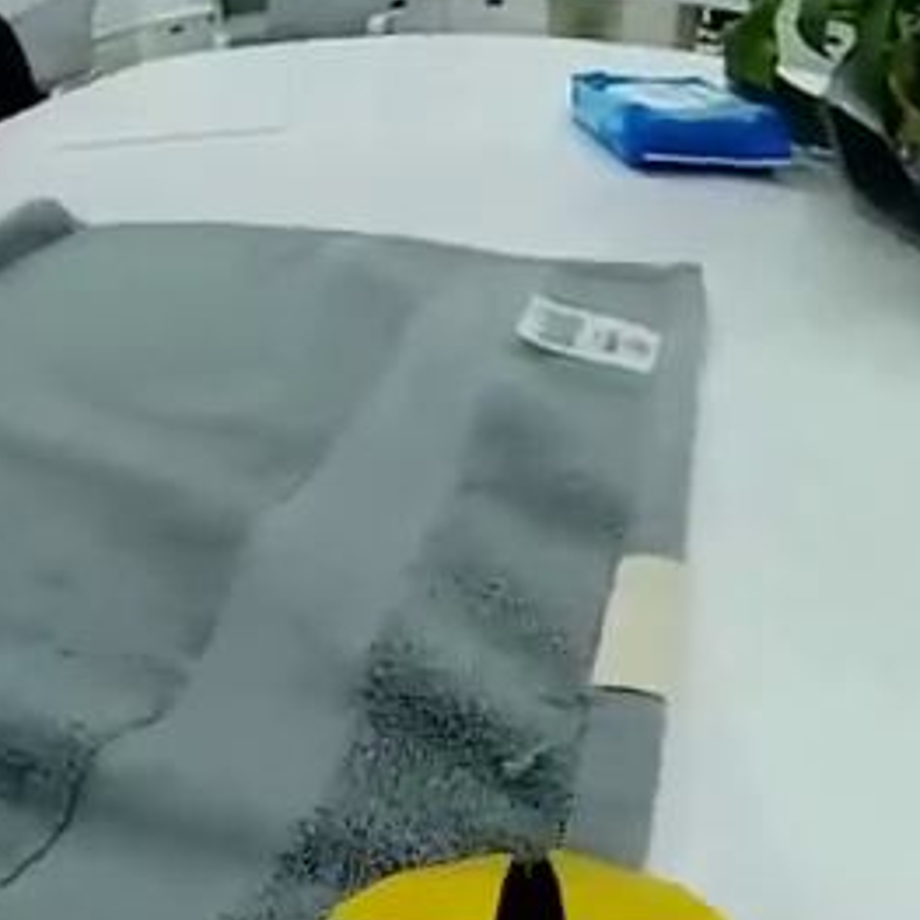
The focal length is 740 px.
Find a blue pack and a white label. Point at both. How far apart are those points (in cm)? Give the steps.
Blue pack: pixel (659, 124), depth ≈ 38.8 cm
White label: pixel (571, 334), depth ≈ 23.7 cm
Gap across the image ≈ 18.5 cm
Depth gap = 38.8 - 23.7 = 15.1 cm
Distance = √(gap across the image² + depth gap²) = √(18.5² + 15.1²) = 23.9 cm
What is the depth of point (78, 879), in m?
0.103
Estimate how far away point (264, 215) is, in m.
0.352
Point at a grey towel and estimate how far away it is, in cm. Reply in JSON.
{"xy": [120, 596], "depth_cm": 15.1}
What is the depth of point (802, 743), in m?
0.138
